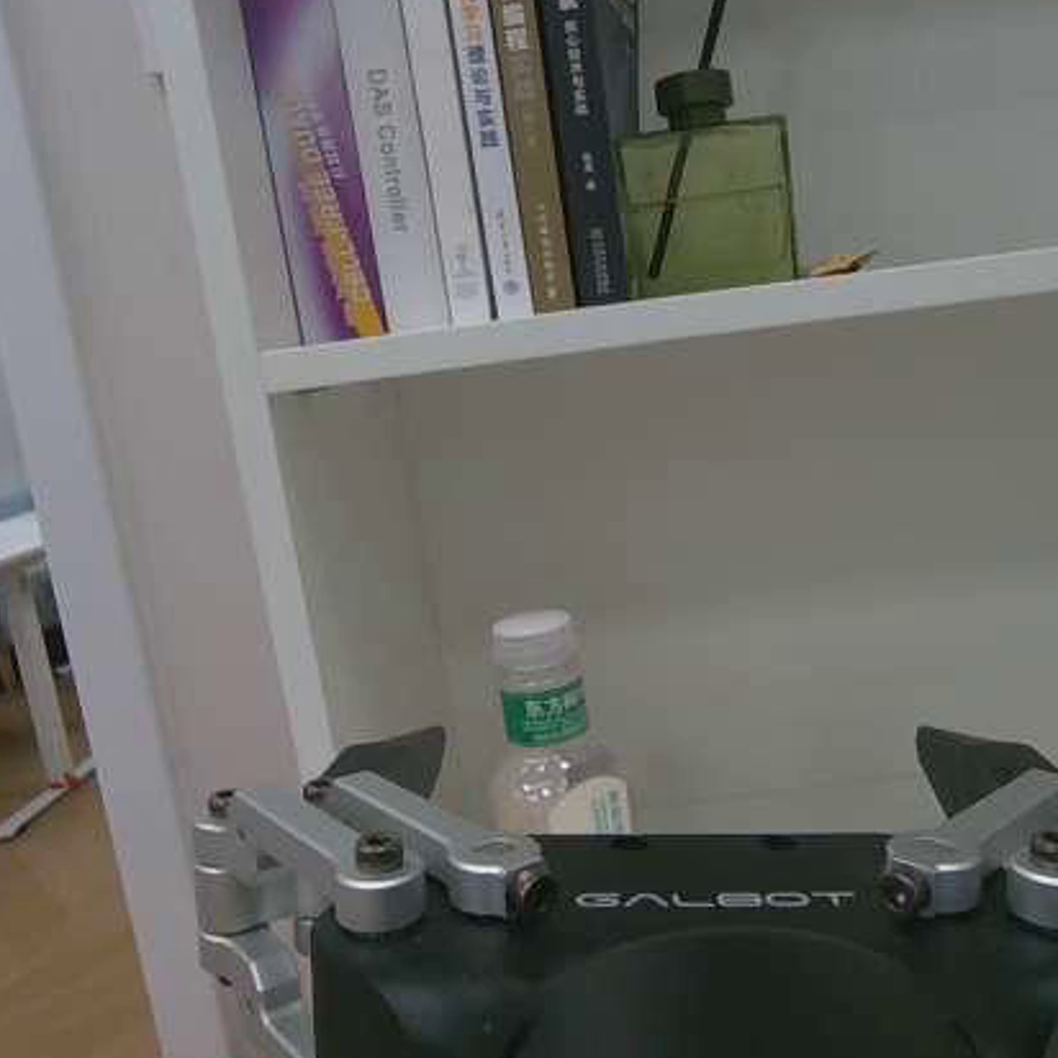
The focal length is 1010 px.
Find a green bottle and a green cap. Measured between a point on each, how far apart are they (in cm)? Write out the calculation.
Green bottle: at (733, 237), depth ≈ 53.1 cm
Green cap: at (692, 96), depth ≈ 52.1 cm
Offset across the image ≈ 7.4 cm
Depth offset = 53.1 - 52.1 = 1.0 cm
Straight-line distance = √(offset across the image² + depth offset²) = √(7.4² + 1.0²) = 7.5 cm
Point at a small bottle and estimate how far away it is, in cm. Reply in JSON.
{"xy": [561, 784], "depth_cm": 47.6}
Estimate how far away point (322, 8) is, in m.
0.461
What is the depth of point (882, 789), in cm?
70.8
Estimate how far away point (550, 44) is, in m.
0.457
